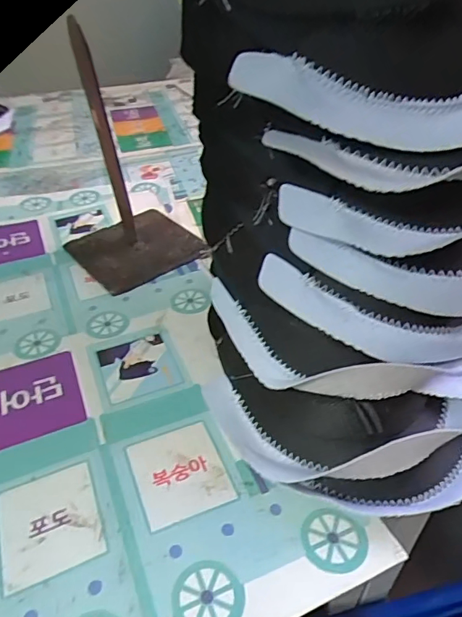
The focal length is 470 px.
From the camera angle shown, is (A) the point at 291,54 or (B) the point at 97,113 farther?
(B) the point at 97,113

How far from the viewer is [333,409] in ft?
1.03

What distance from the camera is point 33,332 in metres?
0.44

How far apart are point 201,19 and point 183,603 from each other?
1.082ft

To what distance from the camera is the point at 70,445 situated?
1.116 ft

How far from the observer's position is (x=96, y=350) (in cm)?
42.2

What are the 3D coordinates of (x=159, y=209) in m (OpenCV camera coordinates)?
(-0.094, -0.128, 0.610)

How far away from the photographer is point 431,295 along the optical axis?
29.3 cm

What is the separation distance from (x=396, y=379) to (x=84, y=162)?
0.62 m

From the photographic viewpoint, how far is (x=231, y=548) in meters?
0.29

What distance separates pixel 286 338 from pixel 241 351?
0.158 ft

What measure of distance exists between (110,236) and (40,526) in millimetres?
338

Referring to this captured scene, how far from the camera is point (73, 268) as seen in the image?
1.723ft

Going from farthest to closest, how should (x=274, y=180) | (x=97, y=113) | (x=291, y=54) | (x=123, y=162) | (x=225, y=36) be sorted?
(x=123, y=162)
(x=97, y=113)
(x=274, y=180)
(x=225, y=36)
(x=291, y=54)

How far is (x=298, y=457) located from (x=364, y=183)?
0.608ft

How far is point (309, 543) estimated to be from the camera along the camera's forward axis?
0.29 metres

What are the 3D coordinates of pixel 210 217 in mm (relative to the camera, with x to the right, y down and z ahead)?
(-16, -73, 377)

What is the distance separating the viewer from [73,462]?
33.0 cm

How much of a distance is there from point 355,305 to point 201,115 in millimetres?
173

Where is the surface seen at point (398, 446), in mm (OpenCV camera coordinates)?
(104, 86, 292)

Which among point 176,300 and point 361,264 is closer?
point 361,264

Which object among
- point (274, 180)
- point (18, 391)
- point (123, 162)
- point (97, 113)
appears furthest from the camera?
point (123, 162)

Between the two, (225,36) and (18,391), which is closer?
(225,36)
